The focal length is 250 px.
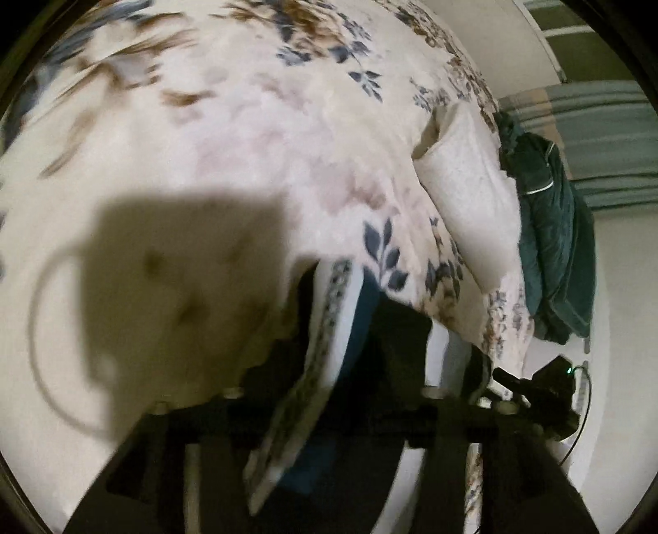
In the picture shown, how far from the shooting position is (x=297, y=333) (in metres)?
0.136

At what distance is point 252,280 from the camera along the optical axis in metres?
0.121

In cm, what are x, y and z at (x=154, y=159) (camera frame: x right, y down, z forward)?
(-8.5, -5.7, 9.1)

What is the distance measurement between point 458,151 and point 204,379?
29.9 cm

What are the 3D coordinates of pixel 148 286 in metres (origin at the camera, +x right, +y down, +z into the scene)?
(-0.079, 0.004, 0.089)

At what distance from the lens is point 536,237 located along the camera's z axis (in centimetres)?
53.9

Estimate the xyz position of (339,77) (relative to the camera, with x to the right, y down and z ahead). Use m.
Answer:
(0.009, -0.178, 0.171)

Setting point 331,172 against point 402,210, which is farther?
point 402,210

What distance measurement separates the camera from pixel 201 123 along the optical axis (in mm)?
105

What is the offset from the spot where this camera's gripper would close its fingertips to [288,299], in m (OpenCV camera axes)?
(-0.022, -0.023, 0.004)

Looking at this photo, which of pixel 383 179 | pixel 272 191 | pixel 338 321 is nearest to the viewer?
pixel 338 321

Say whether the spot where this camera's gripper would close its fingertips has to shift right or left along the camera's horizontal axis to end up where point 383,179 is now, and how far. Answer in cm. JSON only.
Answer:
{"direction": "right", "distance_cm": 4.4}

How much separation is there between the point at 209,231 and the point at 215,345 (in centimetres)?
5.4

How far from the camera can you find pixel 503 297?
0.437 meters

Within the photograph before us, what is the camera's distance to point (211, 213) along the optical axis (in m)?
0.109

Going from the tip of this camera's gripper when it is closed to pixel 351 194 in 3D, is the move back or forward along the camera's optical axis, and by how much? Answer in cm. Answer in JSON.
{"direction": "forward", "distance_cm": 3.8}

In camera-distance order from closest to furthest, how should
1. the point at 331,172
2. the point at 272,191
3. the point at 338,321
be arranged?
the point at 338,321 < the point at 272,191 < the point at 331,172

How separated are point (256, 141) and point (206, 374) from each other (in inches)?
5.02

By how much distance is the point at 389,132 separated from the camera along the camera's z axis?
20.6 centimetres

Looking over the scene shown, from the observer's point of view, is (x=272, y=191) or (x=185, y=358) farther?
(x=272, y=191)

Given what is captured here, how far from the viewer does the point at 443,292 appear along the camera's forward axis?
25.1 centimetres

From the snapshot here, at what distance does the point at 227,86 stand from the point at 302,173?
0.078 meters

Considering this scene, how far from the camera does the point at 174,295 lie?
0.317 feet

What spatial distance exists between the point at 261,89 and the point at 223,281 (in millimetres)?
126

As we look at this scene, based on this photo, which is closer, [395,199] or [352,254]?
[352,254]

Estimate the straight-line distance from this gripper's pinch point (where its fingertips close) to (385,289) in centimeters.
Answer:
7.6
